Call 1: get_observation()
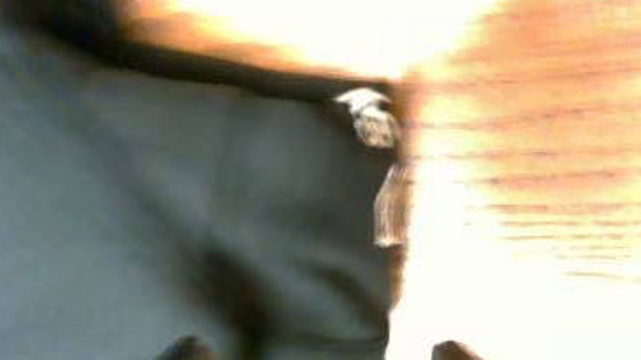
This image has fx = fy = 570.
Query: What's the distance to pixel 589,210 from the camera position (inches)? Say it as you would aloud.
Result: seven inches
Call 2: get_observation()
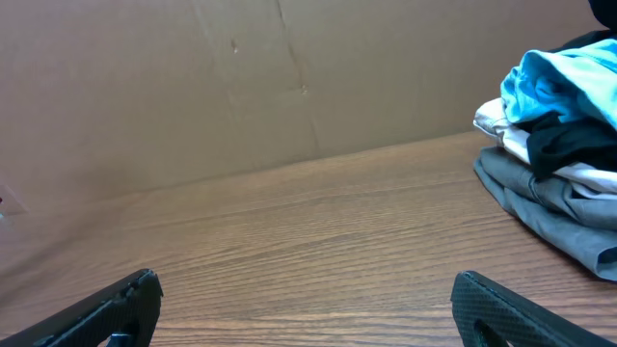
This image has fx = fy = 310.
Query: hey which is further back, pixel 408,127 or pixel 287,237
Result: pixel 408,127
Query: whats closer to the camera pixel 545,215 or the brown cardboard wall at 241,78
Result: pixel 545,215
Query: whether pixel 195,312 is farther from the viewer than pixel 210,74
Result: nope
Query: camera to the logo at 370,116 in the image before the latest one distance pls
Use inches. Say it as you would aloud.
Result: seven inches
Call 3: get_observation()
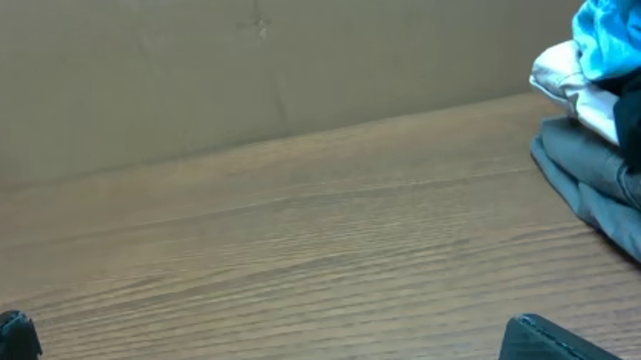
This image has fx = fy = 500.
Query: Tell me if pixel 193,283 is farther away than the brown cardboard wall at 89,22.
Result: nope
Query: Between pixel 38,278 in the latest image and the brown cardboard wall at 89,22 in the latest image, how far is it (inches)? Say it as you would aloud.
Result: twelve inches
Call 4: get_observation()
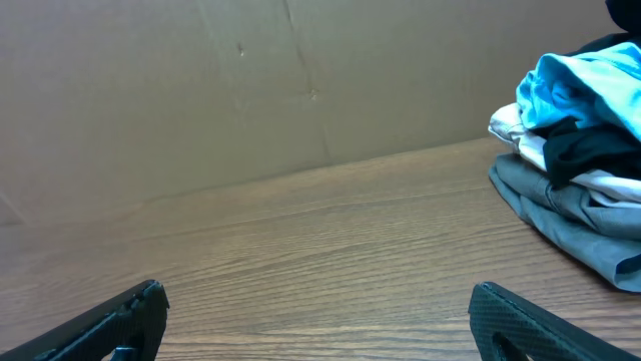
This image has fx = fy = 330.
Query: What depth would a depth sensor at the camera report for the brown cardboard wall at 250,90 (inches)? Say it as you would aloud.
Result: twenty-four inches
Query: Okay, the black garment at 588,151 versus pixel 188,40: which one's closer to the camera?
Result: the black garment at 588,151
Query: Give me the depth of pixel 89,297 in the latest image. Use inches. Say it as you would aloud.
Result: eighteen inches
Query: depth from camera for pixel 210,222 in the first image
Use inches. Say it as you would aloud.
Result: six inches
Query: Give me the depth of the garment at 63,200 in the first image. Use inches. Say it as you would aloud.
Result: six inches
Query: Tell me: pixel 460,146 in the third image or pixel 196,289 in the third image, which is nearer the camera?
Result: pixel 196,289 in the third image
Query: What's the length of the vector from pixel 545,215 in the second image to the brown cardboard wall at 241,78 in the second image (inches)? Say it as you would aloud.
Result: twenty inches
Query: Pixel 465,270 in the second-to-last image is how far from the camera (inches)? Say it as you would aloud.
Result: fifteen inches
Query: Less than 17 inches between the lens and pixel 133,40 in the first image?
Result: yep
